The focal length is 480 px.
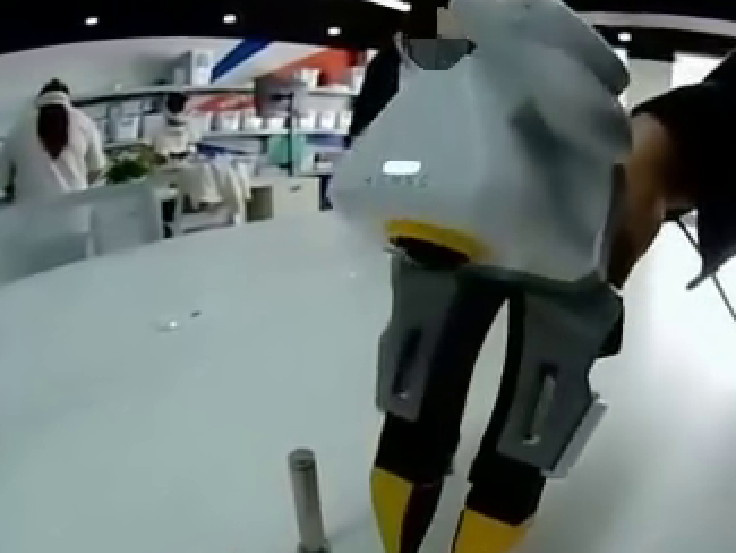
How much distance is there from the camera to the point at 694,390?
35.4cm

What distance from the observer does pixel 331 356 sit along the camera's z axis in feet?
1.395

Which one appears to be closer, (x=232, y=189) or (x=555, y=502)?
(x=555, y=502)

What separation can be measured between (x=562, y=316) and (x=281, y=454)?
8.06 inches

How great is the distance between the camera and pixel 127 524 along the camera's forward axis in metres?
0.210

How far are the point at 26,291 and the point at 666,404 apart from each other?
3.198 ft

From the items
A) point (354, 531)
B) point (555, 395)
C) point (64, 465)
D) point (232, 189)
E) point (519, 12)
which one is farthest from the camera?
point (232, 189)

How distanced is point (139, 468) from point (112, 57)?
4350mm

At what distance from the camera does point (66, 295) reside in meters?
0.675

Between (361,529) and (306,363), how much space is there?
0.208 m

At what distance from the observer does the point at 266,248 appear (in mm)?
892

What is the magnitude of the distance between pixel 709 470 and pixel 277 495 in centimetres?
28.6

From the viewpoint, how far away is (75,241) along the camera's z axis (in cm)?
97.8

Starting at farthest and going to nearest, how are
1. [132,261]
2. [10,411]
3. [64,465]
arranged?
[132,261] → [10,411] → [64,465]

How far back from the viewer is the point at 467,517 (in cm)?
15.0

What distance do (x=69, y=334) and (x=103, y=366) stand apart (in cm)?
13.9

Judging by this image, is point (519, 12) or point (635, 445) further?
point (635, 445)

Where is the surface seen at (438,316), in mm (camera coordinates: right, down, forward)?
(26, 14, 173)

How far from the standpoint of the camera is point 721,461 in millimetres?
252

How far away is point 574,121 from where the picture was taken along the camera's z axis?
10.4 centimetres

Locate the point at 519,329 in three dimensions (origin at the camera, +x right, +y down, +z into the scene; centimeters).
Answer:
(5.1, 1.7, 15.6)

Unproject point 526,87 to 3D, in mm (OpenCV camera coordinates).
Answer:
(36, -47, 104)
